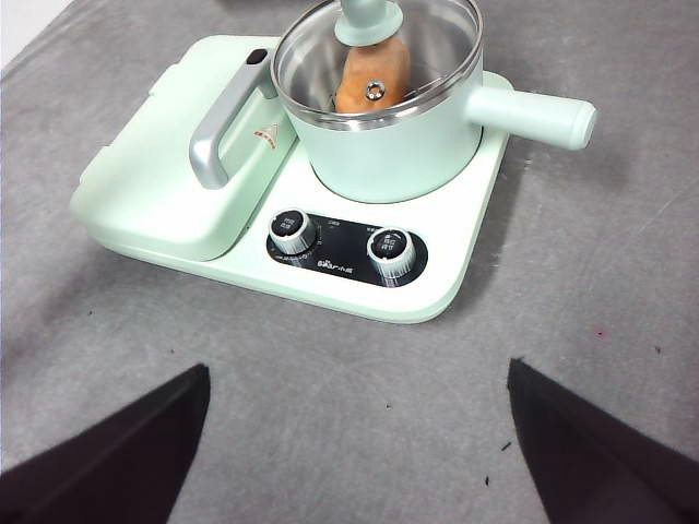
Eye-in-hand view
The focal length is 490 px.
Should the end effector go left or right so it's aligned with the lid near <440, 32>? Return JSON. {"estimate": "right"}
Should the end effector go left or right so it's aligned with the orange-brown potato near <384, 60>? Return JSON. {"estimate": "right"}
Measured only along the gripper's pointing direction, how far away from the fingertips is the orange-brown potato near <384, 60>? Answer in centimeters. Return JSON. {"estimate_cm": 28.8}
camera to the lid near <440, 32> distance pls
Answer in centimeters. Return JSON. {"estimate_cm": 37.9}
